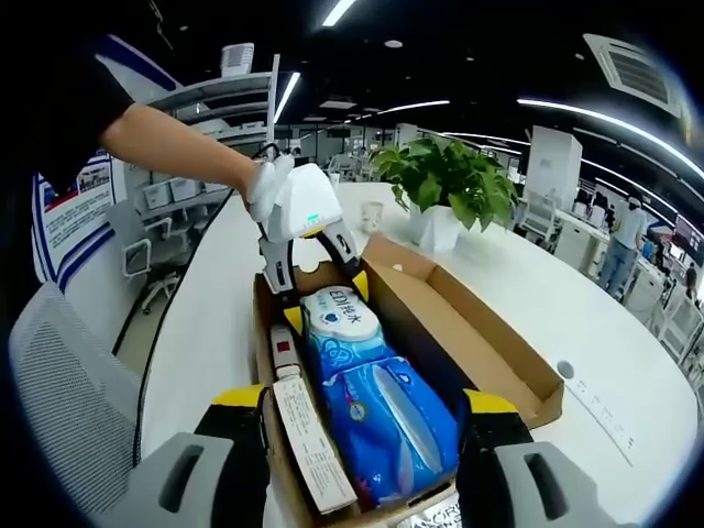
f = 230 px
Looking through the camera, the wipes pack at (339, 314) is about 26.2 cm away.
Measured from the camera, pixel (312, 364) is 24.1 cm away.
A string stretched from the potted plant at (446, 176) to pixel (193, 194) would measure 215.7 cm.
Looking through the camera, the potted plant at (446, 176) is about 46.4 cm away.
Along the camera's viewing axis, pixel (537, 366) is 22.4 cm out.
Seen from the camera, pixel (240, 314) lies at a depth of 34.2 cm.
